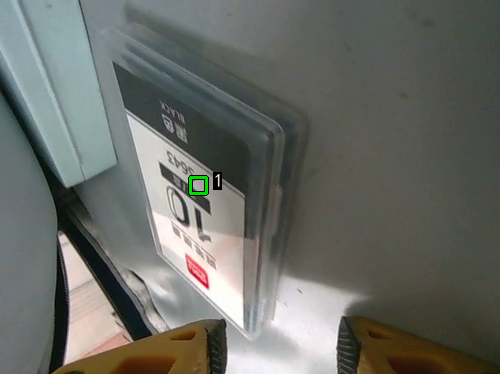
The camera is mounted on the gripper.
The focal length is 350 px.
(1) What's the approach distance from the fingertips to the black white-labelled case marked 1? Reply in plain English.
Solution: 0.014 metres along the approach axis.
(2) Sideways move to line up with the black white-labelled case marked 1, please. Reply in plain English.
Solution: About 0.023 metres to the left, I think.
